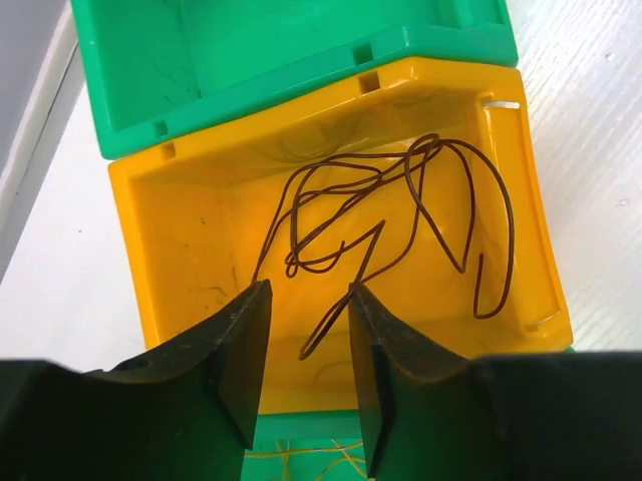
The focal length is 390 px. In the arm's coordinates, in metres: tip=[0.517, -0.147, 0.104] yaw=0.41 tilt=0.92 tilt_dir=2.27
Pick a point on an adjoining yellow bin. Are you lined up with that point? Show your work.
Adjoining yellow bin: at (197, 195)
Where the gripper would land if lowered straight down: (360, 271)
Error right in the picture ≈ -0.082 m
Error up in the picture ≈ 0.043 m
Picture right, in the arm's axes = (cos(yaw), sin(yaw)) = (cos(0.41), sin(0.41)) = (0.917, 0.399)
Picture up, in the arm's axes = (-sin(yaw), cos(yaw)) = (-0.399, 0.917)
Move = error right * picture right + error up * picture up = -0.082 * (0.917, 0.399) + 0.043 * (-0.399, 0.917) = (-0.092, 0.007) m
Goal = tip + move = (0.517, -0.147) + (-0.092, 0.007) = (0.425, -0.140) m
Distance to move = sqrt((-0.092)^2 + 0.007^2) = 0.092 m
Lined up (within 0.02 m)? 0.092 >= 0.02, so no
